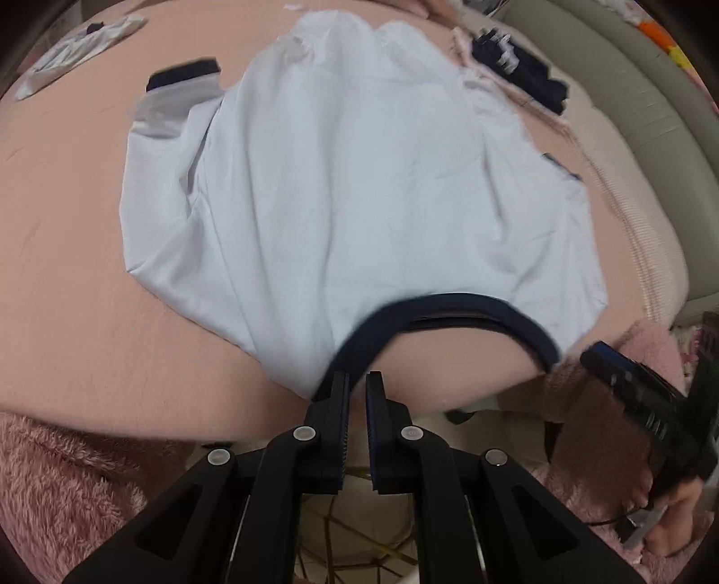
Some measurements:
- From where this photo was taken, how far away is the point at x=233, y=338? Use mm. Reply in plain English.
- Estimated at 111 mm.
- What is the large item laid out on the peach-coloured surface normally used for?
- It is normally worn as clothing on the upper body.
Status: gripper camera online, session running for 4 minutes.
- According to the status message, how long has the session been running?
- The session has been running for 4 minutes.
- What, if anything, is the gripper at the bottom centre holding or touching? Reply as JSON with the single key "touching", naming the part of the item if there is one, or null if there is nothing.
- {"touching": "the dark neckband of the garment"}
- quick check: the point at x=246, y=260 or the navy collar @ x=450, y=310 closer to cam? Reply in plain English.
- The closer one is the point at x=246, y=260.
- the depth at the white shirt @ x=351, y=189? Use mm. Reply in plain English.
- Depth: 133 mm.
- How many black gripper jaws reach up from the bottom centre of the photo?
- Two black gripper jaws reach up from the bottom centre.
